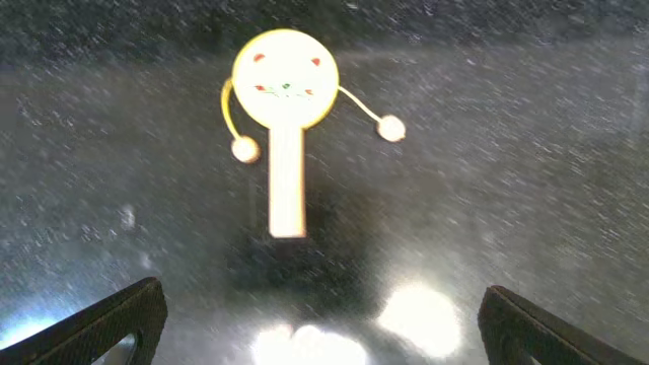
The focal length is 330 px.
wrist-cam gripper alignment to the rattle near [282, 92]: 22 mm to the left / 37 mm up
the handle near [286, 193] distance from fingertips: 69 mm
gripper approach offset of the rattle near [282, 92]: 91 mm
